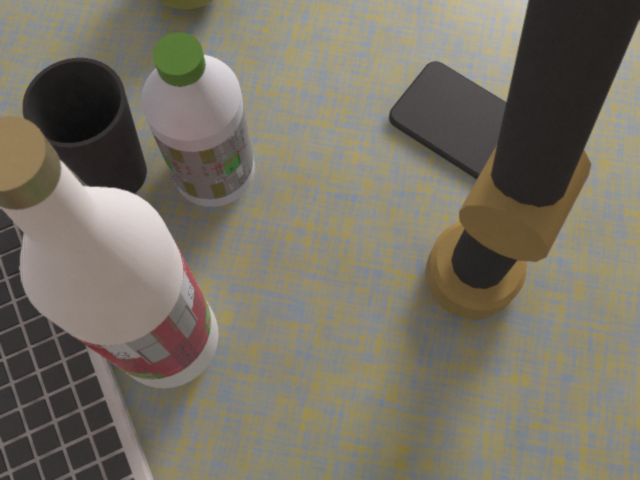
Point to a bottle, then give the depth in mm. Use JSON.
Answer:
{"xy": [198, 122], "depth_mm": 471}

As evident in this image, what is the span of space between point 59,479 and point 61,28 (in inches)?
14.83

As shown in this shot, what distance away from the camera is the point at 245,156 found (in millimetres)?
544

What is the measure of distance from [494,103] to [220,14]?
0.249 metres

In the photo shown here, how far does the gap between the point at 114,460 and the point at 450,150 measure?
0.342m

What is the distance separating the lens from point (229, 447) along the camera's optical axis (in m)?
0.519

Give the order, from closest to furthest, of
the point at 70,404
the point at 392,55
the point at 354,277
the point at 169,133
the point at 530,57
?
the point at 530,57
the point at 169,133
the point at 70,404
the point at 354,277
the point at 392,55

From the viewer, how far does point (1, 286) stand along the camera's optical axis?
1.779ft

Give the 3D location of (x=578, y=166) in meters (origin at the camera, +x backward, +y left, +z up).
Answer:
(-0.398, -0.140, 0.040)

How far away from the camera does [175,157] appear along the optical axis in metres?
0.507

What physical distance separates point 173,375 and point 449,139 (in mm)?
283

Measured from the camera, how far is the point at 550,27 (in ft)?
0.870

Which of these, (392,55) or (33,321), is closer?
(33,321)

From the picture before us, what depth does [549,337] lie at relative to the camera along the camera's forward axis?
21.51 inches

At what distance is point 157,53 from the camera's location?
0.443 meters

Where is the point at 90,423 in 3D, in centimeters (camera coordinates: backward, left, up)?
(-50.8, 15.9, -12.7)

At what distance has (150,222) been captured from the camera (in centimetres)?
36.4

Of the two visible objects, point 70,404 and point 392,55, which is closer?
point 70,404
